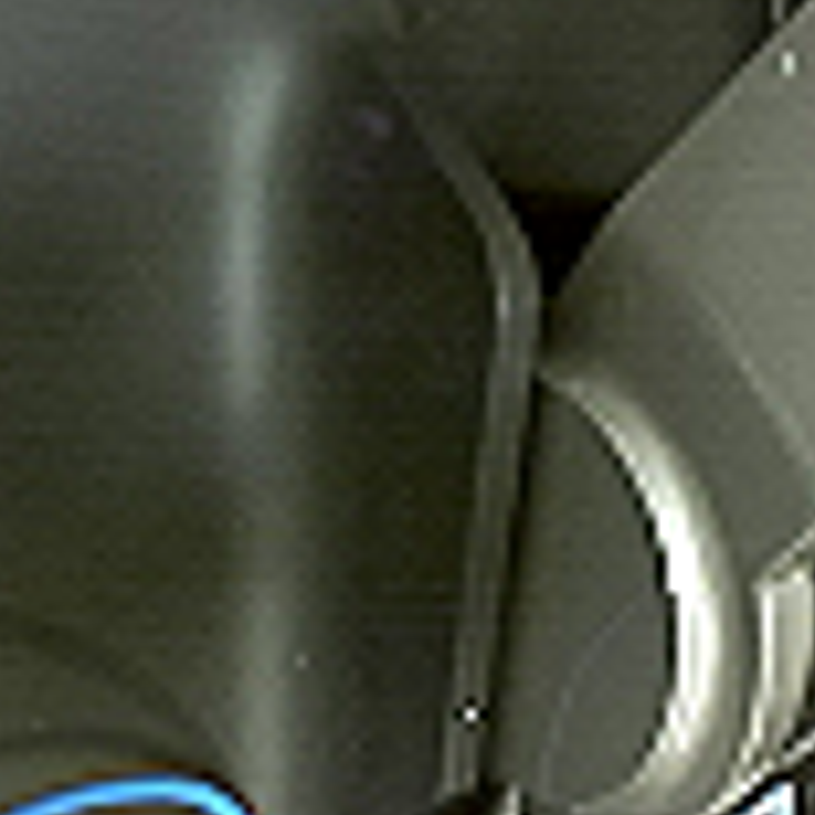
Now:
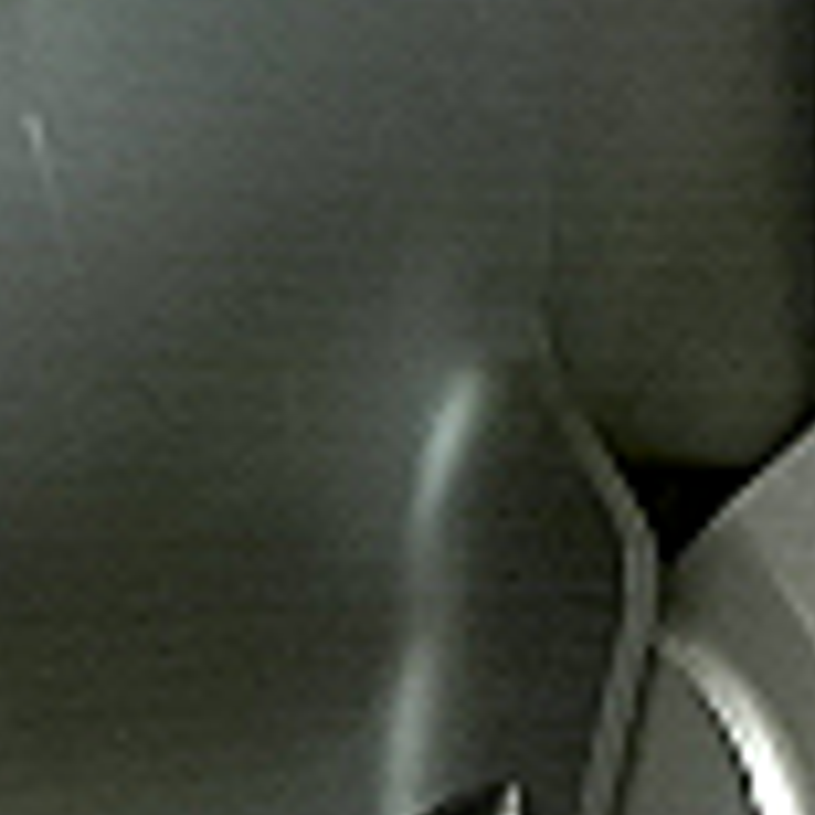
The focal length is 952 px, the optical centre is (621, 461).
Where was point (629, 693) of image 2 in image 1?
[513, 431]
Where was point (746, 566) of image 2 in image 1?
[641, 272]
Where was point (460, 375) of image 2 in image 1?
[276, 44]
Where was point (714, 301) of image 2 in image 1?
[635, 0]
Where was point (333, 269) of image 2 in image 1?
out of view
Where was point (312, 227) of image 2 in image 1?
out of view
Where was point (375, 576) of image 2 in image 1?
[192, 303]
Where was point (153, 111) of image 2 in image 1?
out of view
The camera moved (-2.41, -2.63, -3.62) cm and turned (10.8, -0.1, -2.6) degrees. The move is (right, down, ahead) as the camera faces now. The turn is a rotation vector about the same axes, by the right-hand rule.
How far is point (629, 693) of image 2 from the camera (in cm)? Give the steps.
Match in image 1: (513, 431)
Lens distortion: small
With the camera's turn undone = (513, 431) rotated by (-10.8, 0.1, 2.6) degrees = (511, 607)
Disparity in x = 511 - 629 = -118 px
Pixels from centre = 511 - 621 = -110 px
Depth = (focal length · move right - pixels from centre · move ahead) / disparity = (952 · (-2.41) - (-110) · (-3.62)) / (-118) = (-2294.32 - 398.2) / (-118) = -2692.52 / (-118) = 22.8 cm
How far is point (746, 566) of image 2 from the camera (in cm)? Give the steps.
Match in image 1: (641, 272)
Lens distortion: small
With the camera's turn undone = (641, 272) rotated by (-10.8, 0.1, 2.6) degrees = (647, 455)
Disparity in y = 455 - 566 = -111 px
Pixels from centre = 455 - 461 = -6 px
Depth = (focal length · move down - pixels from centre · move ahead) / disparity = (952 · (-2.63) - (-6) · (-3.62)) / (-111) = (-2503.76 - 21.72) / (-111) = -2525.48 / (-111) = 22.8 cm
